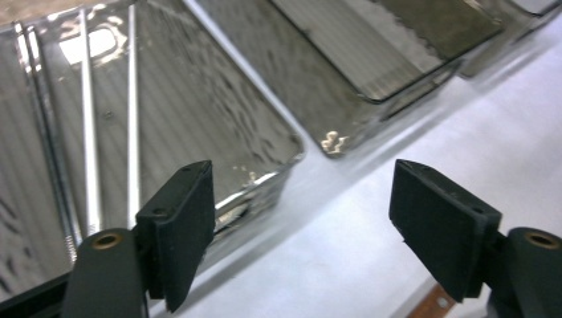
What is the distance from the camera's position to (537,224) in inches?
9.15

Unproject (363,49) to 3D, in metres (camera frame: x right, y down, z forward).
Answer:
(0.086, -0.114, 0.298)

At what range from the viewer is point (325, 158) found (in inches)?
9.23

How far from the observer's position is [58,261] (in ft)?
0.555

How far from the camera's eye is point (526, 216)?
9.24 inches

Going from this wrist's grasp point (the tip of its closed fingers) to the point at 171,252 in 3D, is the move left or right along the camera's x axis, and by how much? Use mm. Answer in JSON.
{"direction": "left", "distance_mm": 35}

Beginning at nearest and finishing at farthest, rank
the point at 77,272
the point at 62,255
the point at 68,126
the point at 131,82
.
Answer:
the point at 77,272 → the point at 62,255 → the point at 68,126 → the point at 131,82

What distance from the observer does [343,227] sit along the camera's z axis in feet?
0.689

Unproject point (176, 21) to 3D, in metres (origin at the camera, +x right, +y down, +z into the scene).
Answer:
(-0.076, -0.101, 0.210)

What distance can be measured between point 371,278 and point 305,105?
13.3 cm

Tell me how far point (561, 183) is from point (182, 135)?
33.0 cm

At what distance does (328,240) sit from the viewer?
0.204m

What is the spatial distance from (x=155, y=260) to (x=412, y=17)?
305 millimetres

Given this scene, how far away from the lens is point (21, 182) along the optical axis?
189mm

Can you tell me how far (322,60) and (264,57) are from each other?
0.247 ft

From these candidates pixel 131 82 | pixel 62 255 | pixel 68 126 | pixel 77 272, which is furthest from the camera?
pixel 131 82

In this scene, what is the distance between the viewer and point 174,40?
24.0 centimetres

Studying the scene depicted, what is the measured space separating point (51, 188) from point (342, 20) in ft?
1.004

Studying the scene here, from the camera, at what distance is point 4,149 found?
0.198 metres

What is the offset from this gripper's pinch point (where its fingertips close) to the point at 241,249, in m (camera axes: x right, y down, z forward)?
(-0.036, 0.053, 0.079)

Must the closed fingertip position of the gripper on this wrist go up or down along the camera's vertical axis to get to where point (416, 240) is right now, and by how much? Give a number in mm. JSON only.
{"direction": "down", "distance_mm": 18}

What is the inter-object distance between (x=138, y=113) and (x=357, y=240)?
193 mm

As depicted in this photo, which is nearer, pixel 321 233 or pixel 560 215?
pixel 321 233

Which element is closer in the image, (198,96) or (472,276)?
(472,276)

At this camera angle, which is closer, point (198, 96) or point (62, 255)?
point (62, 255)

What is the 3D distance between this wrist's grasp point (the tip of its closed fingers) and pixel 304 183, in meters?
0.109

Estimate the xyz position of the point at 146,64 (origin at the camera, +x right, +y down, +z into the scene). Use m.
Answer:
(-0.116, -0.082, 0.248)
